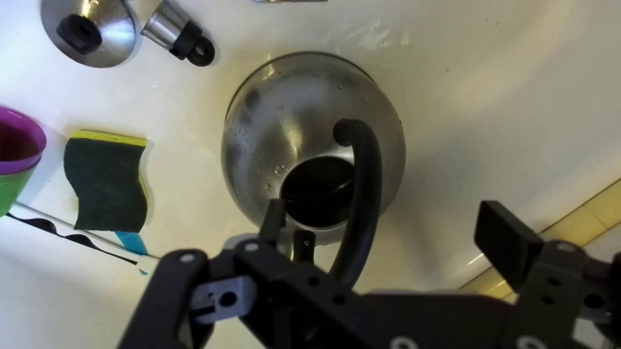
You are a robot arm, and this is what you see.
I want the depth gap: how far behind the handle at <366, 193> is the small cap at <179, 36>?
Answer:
10.3 centimetres.
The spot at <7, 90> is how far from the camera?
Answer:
34.6 centimetres.
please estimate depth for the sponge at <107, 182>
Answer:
38.5 centimetres.
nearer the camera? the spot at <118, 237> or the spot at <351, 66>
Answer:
The spot at <351, 66>.
